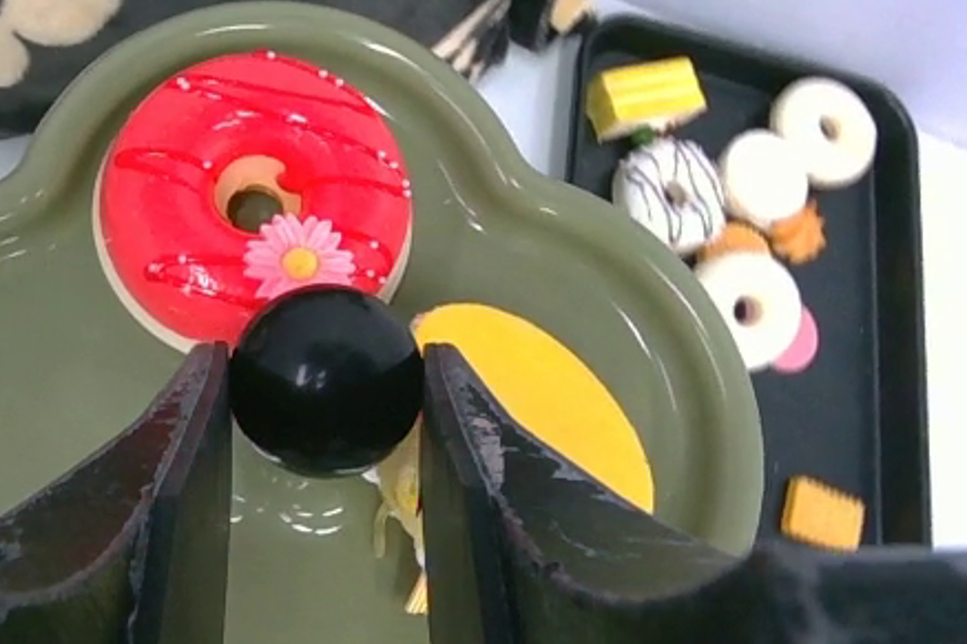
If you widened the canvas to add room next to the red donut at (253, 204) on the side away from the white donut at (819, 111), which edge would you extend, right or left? left
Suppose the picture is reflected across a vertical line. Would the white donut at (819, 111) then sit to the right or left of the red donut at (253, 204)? left
